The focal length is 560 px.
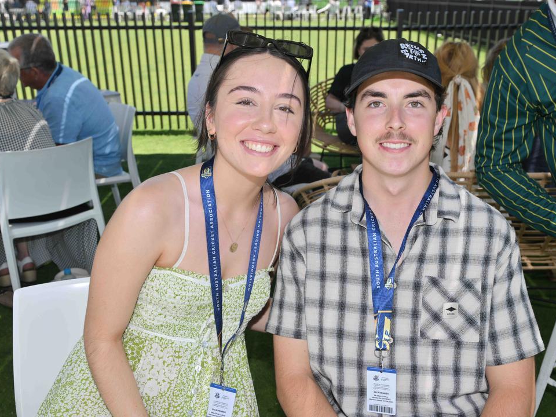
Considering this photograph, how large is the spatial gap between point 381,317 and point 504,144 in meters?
1.25

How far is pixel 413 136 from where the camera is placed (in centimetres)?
171

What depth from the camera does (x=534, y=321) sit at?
172 cm

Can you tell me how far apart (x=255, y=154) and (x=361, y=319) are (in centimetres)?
62

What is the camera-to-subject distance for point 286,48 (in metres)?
1.82

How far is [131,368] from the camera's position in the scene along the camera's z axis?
1.77 metres

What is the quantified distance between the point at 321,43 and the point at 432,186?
56.6 feet

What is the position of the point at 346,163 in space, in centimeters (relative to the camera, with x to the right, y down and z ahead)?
(94, -62, 764)

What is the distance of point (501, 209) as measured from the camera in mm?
3405

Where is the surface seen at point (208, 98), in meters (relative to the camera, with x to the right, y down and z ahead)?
(-0.23, -0.37, 1.88)

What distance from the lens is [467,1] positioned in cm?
2033

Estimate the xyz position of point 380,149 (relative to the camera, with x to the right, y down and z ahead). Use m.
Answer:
(0.32, -0.18, 1.74)

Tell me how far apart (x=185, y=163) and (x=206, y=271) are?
19.0ft

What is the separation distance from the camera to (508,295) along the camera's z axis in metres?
1.71

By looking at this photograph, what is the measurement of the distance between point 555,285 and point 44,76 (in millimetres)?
4707

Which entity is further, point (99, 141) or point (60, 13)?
point (60, 13)

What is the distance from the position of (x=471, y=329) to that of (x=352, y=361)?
384 millimetres

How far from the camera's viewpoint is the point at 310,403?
5.72ft

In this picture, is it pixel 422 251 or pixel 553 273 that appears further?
pixel 553 273

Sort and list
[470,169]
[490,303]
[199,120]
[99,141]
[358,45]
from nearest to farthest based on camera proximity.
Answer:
1. [490,303]
2. [199,120]
3. [470,169]
4. [99,141]
5. [358,45]

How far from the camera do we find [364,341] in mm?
1764

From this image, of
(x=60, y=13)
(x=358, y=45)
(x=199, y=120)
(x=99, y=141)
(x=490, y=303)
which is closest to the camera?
(x=490, y=303)

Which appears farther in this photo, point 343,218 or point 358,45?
point 358,45
